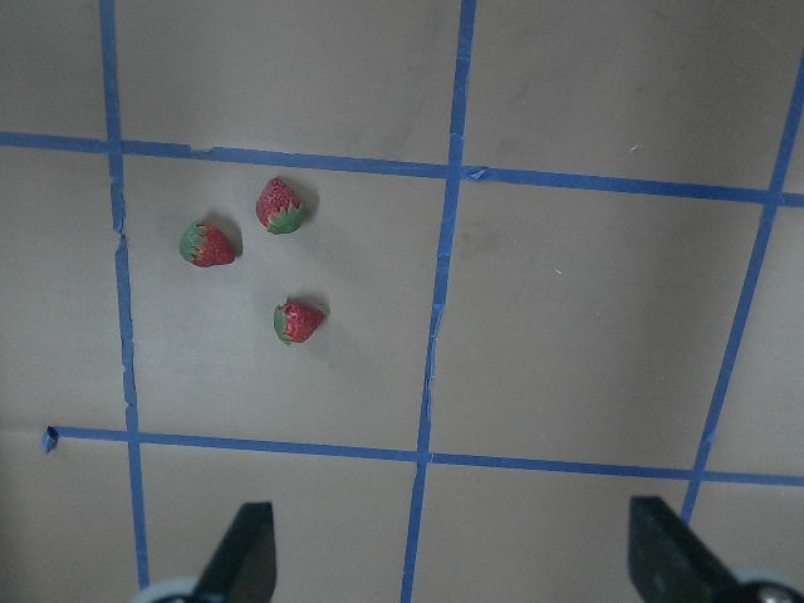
**Question:** Q: how far are the fingertips from the strawberry at (280, 212)? In centimetres, please. Leave out the unit.
**Answer:** 28.6

